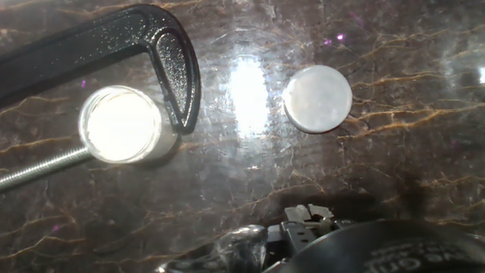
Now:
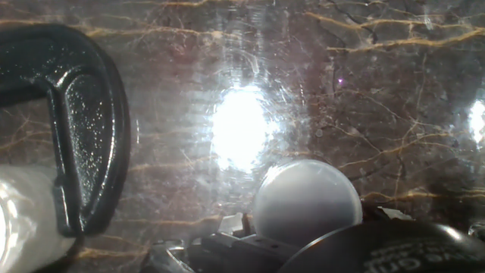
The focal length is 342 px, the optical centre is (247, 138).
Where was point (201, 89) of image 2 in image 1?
[239, 33]
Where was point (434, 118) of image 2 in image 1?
[392, 30]
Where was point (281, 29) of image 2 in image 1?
out of view
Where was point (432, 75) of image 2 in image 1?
[387, 2]
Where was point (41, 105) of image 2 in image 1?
[138, 58]
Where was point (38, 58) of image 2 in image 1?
[134, 27]
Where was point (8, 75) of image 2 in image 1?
[117, 41]
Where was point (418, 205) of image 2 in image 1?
[387, 86]
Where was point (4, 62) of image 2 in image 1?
[112, 33]
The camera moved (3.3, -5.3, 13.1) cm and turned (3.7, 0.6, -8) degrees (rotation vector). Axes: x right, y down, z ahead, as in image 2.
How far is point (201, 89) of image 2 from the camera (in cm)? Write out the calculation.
Match in image 1: (239, 33)
Lens distortion: small
Without the rotation = (239, 33) rotated by (-3.7, -0.6, 8) degrees = (249, 56)
Disparity in x = 249 - 201 = 48 px
Pixels from centre = 249 - 247 = 2 px
Depth = (focal length * move right - pixels from centre * move ahead) / disparity = (342 * 3.3 - 2 * 13.1) / 48 = (1128.6 - 26.2) / 48 = 1102.4 / 48 = 23.0 cm
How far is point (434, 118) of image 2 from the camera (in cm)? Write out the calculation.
Match in image 1: (392, 30)
Lens distortion: small
Without the rotation = (392, 30) rotated by (-3.7, -0.6, 8) degrees = (397, 75)
Disparity in y = 75 - 118 = -43 px
Pixels from centre = 75 - 138 = -63 px
Depth = (focal length * move down - pixels from centre * move ahead) / disparity = (342 * (-5.3) - (-63) * 13.1) / (-43) = (-1812.6 - (-825.3)) / (-43) = -987.3 / (-43) = 23.0 cm
